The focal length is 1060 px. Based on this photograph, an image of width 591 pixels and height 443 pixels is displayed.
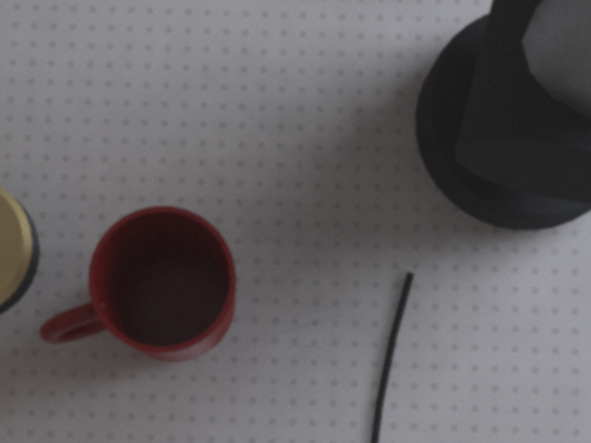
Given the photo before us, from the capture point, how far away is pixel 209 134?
0.655 m

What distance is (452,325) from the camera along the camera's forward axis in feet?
2.110

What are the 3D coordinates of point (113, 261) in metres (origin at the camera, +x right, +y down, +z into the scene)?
(-0.100, 0.022, 0.576)

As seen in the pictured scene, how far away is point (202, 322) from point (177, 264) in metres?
0.038

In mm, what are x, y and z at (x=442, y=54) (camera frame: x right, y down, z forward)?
(86, -98, 638)

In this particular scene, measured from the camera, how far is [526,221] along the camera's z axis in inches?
24.58

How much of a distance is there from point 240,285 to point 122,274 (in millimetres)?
72

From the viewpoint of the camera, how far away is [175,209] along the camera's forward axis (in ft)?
1.745

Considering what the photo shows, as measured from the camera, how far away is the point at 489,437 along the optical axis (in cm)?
63.3

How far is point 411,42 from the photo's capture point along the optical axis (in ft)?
2.206

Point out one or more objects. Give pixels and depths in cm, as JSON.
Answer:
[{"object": "mug", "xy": [156, 286], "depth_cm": 63.3}]

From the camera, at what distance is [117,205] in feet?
2.113

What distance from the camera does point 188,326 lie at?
630 millimetres
